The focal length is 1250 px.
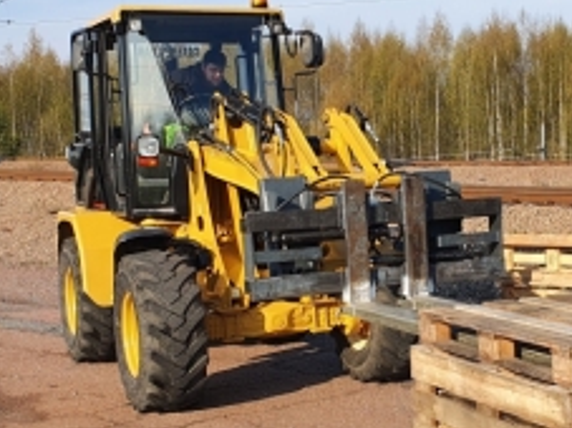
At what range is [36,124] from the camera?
7083cm

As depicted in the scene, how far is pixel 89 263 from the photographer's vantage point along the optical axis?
1030cm

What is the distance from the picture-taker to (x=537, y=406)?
5006mm

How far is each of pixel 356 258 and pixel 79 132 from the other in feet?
14.5

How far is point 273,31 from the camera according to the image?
404 inches

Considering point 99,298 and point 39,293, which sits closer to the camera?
point 99,298

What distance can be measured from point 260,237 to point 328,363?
2790 millimetres

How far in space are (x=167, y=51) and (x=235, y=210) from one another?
1.62m

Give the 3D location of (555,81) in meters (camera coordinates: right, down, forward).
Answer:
(11.84, -5.81, 54.71)

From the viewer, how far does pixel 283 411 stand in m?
9.18

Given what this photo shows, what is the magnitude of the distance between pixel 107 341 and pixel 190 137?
2.46m

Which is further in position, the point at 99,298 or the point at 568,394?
the point at 99,298

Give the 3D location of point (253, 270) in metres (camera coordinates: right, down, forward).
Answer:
(-0.21, 0.37, 8.21)

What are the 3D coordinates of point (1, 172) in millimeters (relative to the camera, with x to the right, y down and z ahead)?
(-8140, -1174, 36554)

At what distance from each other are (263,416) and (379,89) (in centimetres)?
5116

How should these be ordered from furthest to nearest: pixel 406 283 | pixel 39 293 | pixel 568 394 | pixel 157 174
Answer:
pixel 39 293, pixel 157 174, pixel 406 283, pixel 568 394

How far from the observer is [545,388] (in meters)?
4.97

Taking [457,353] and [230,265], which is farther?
[230,265]

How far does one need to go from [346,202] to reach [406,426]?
1.59m

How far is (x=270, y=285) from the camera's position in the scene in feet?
26.9

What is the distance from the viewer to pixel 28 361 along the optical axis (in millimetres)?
11790

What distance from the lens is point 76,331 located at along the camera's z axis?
11.4 meters

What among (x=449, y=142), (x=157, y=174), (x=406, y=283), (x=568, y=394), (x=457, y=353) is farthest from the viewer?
(x=449, y=142)
